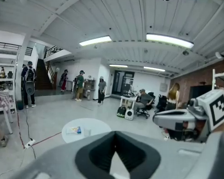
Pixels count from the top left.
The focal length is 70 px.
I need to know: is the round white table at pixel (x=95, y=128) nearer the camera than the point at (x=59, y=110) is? Yes.
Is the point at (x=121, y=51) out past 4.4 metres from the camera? No.
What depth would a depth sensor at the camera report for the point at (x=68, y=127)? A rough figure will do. The z-distance from the camera to the point at (x=68, y=127) is 0.6 metres.
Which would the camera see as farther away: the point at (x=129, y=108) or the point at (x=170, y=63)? When the point at (x=129, y=108) and the point at (x=170, y=63) are compared by camera distance, the farther is the point at (x=170, y=63).
